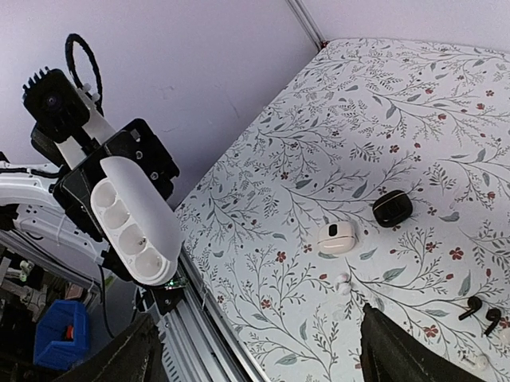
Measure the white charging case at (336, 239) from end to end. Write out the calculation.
Real span ~ 4.1 cm
Edge pixels: (334, 223), (339, 253)
Span in the image = sqrt((339 - 334)**2 + (253 - 223)**2) = 30 px
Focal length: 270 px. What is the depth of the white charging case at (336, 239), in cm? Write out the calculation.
Distance from the camera = focal length * real span / span in the image = 270 * 4.1 / 30 = 36.9 cm
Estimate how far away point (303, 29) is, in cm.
73.7
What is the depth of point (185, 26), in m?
0.577
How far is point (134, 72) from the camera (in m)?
0.563
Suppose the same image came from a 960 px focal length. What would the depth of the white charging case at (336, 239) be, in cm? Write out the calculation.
Distance from the camera = focal length * real span / span in the image = 960 * 4.1 / 30 = 131.2 cm
